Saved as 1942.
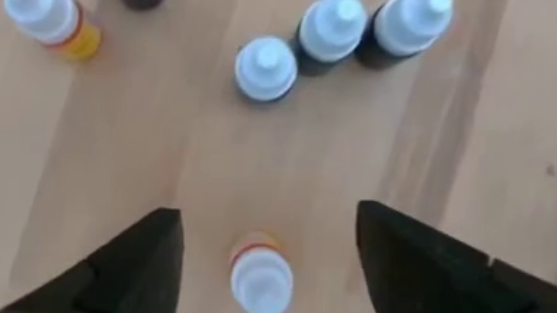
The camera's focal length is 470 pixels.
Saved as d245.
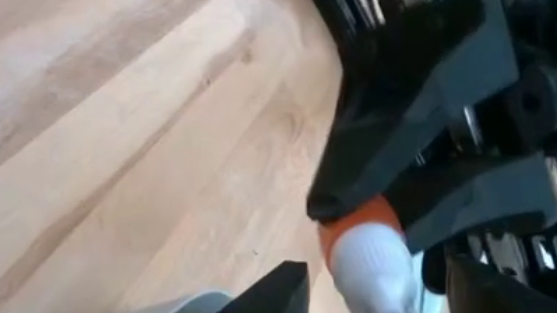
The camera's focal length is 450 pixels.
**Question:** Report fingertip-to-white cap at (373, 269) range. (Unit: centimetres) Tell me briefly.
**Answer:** It's 1.2 cm.

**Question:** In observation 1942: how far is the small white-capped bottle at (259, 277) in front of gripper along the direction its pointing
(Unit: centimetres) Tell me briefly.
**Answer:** 0.8 cm more.

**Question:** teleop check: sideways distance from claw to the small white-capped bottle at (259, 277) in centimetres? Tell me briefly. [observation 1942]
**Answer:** That's 0.2 cm to the left.

